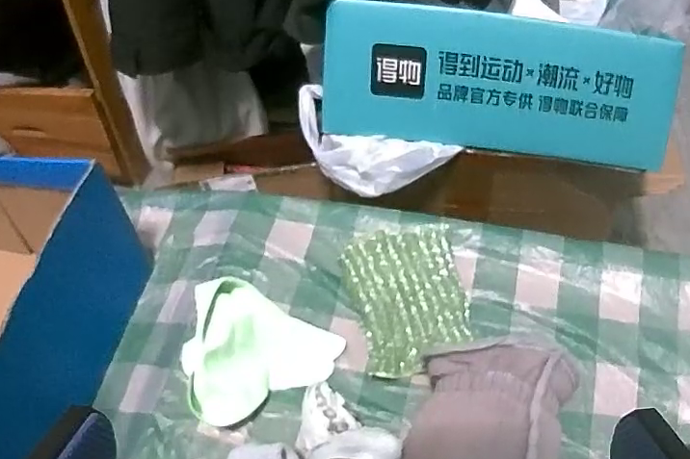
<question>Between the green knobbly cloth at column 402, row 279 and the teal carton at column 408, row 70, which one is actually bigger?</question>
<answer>The teal carton.</answer>
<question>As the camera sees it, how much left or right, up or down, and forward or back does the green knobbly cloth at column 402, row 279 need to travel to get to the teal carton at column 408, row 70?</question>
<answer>Right by 0.6 inches, up by 7.4 inches, forward by 5.7 inches.</answer>
